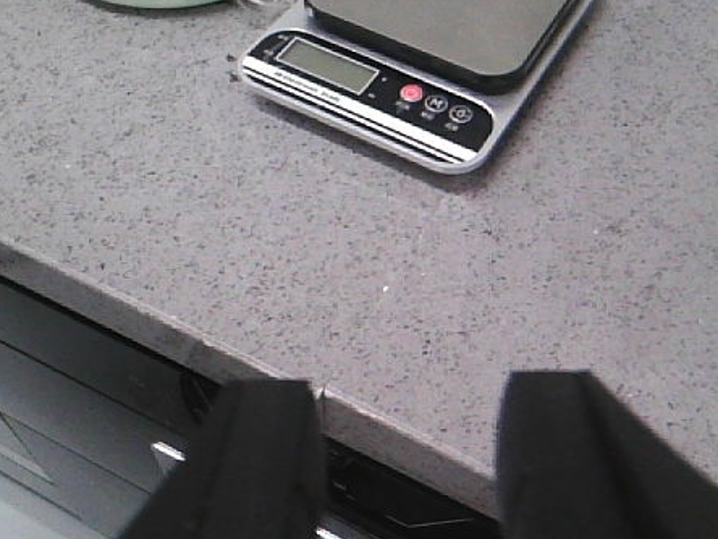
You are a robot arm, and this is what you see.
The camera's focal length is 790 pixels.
Question: Is it the case that point x=348, y=161 is closer to the camera than point x=299, y=398?
Answer: nope

Question: Distance of point x=460, y=156 from the lens, in centimeters? Leave out the unit.
Answer: 39.0

Question: Compute the depth of point x=582, y=277 in camera coordinates. [centimeters] Leave out the unit.
Answer: 37.5

Question: What distance separates point x=463, y=157 from the camera, in centimeters? Leave out the unit.
Answer: 38.9

Question: distance from point x=463, y=157 to point x=348, y=161, in centimeters? Leave out the unit.
Answer: 6.3

Question: How far does the camera sit from point x=586, y=246, in centimeters? Leave out the unit.
Answer: 38.5

